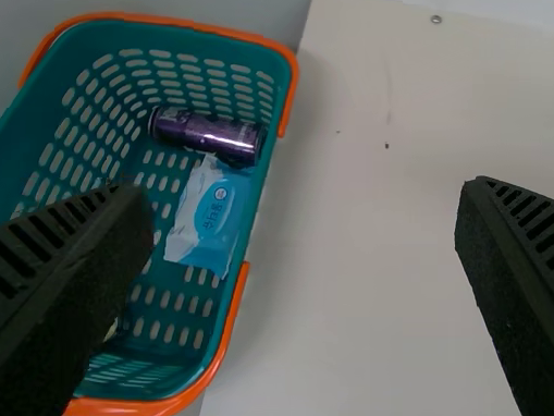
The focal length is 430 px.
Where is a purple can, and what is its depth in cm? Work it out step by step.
Position in the image: (206, 134)
Edge pixels: (203, 152), (210, 114)
Apparent size = √((210 − 203)² + (152 − 114)²) = 39 px
Real size ≈ 5.5 cm
Depth = focal length × real size ÷ apparent size = 430 × 5.5 ÷ 39 = 60.6 cm
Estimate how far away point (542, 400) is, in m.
0.07
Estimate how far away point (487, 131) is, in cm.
50.5
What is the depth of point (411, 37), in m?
0.56
